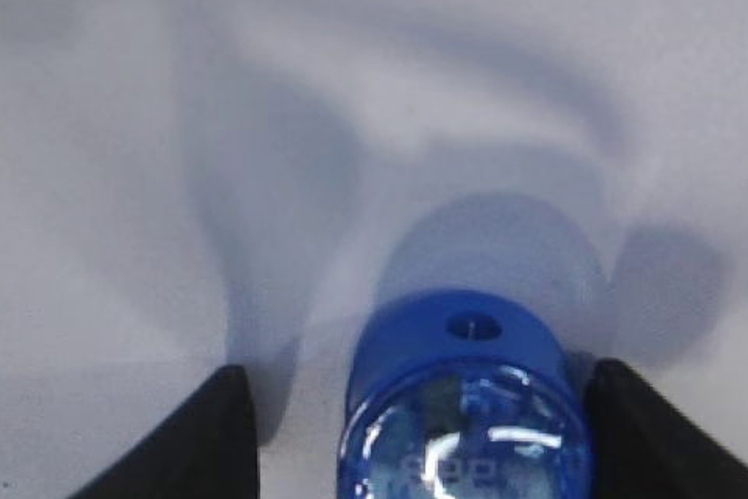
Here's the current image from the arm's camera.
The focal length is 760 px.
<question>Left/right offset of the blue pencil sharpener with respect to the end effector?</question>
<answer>Right by 0.7cm</answer>
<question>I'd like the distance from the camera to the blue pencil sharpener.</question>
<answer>Roughly 10.7cm</answer>
